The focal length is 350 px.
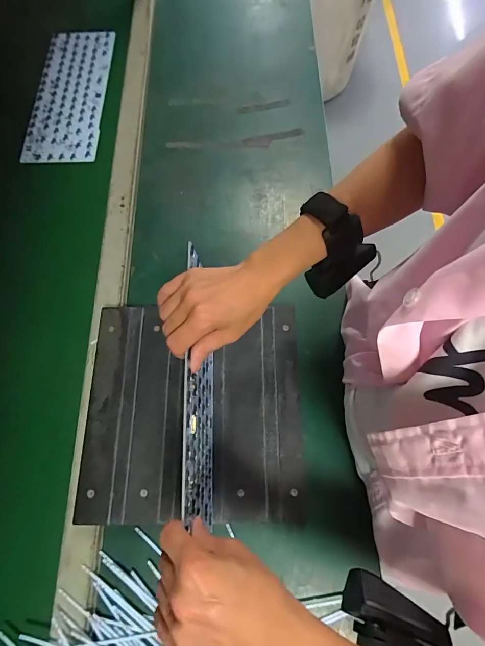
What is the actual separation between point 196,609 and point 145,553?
0.188 metres

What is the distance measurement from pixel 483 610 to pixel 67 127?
0.767 meters

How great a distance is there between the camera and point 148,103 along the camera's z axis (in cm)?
60.1

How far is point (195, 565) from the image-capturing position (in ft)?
0.732

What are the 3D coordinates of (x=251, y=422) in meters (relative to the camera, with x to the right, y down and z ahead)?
(0.011, 0.118, 0.412)

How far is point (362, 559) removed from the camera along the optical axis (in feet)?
1.198

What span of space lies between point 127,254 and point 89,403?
21.0cm

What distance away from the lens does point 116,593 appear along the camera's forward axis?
36.2 cm

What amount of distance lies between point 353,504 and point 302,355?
17.2cm

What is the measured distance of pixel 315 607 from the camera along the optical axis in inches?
13.95

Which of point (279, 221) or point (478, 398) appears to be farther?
point (279, 221)

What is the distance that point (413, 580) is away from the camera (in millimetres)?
357

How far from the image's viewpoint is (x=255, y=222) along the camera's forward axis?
51.3 centimetres

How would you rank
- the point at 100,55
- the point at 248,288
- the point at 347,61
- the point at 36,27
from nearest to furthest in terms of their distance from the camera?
the point at 248,288 → the point at 100,55 → the point at 36,27 → the point at 347,61

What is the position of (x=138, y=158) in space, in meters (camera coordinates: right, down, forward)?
(-0.163, -0.259, 0.546)

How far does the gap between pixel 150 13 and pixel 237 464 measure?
84.2 cm

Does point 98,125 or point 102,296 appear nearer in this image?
point 102,296

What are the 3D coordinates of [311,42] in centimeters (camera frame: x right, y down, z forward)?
(12.5, -51.2, 63.2)

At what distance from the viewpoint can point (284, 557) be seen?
1.221 feet

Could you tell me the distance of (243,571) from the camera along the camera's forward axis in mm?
229

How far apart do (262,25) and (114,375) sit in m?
0.704

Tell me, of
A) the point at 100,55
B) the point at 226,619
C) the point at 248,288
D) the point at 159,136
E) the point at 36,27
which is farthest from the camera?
the point at 36,27

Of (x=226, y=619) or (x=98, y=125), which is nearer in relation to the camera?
(x=226, y=619)
